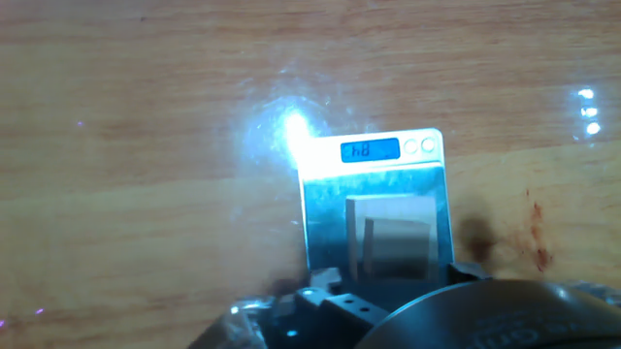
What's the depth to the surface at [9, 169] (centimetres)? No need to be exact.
32
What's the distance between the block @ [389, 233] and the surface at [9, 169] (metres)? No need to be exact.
0.28
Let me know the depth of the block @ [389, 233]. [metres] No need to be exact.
0.24
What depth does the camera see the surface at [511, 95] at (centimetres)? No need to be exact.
33
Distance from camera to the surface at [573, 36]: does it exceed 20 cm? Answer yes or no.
yes
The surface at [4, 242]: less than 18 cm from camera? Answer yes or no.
no
